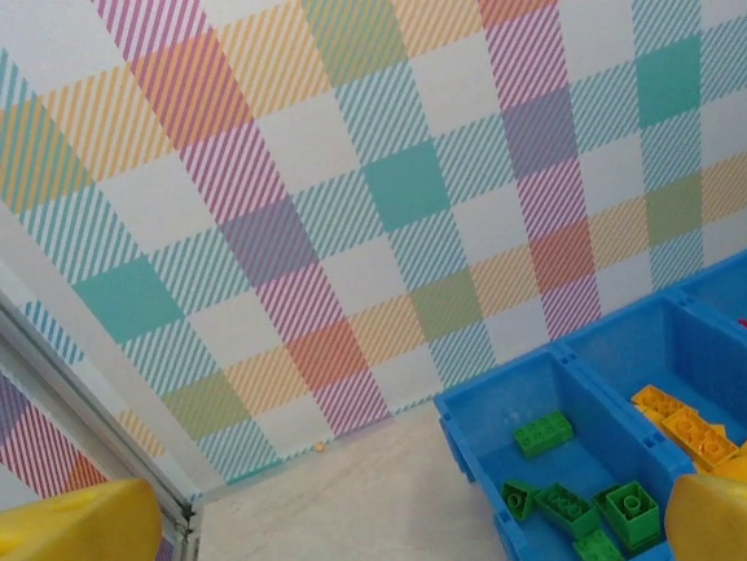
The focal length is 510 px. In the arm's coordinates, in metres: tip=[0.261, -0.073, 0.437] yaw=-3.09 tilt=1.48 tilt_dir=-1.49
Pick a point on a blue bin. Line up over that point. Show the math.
Blue bin: pixel (473, 465)
Spot straight below the gripper: below the picture
Offset right in the picture ≈ -0.027 m
Offset up in the picture ≈ 0.275 m
Picture right, in the arm's axes = (cos(yaw), sin(yaw)) = (cos(-3.09), sin(-3.09)) = (-0.999, -0.052)
Picture up, in the arm's axes = (-sin(yaw), cos(yaw)) = (0.052, -0.999)
Move = offset right × picture right + offset up × picture up = -0.027 × (-0.999, -0.052) + 0.275 × (0.052, -0.999) = (0.041, -0.273) m
Goal = tip + move = (0.261, -0.073) + (0.041, -0.273) = (0.302, -0.346) m
Length of the move = √(0.041² + (-0.273)²) = 0.276 m
Lined up before the move (within 0.02 m)? 0.276 ≥ 0.02, so no
